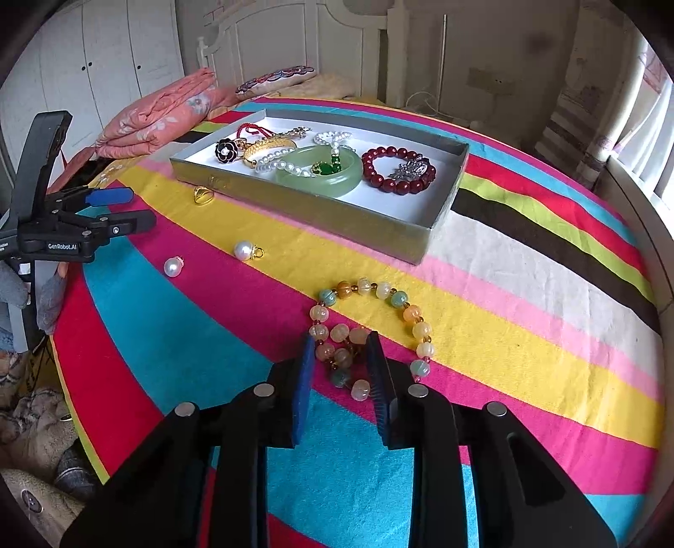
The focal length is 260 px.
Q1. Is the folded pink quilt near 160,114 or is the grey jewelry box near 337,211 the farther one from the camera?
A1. The folded pink quilt

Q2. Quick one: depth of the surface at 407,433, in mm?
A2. 65 millimetres

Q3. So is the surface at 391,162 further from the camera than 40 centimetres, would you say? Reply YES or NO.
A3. NO

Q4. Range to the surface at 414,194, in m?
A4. 0.208 metres

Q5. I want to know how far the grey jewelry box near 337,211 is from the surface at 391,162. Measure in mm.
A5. 129 millimetres

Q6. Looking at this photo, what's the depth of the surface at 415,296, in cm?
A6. 14.8 centimetres

